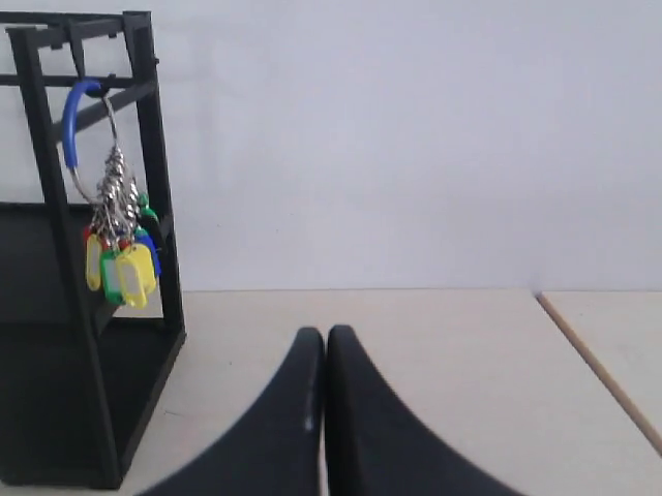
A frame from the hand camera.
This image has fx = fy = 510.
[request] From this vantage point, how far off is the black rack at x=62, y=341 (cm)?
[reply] I'd estimate 38.4 centimeters.
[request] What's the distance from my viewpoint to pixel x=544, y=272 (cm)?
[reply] Pixel x=544, y=272 sits about 76.4 centimeters away.
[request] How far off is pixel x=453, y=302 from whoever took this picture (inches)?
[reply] The camera is 29.2 inches from pixel x=453, y=302.
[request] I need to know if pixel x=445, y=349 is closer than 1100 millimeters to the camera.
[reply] yes
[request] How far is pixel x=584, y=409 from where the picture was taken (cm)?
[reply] About 55.1 centimeters from the camera.
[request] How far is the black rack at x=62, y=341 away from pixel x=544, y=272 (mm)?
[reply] I get 644 millimeters.
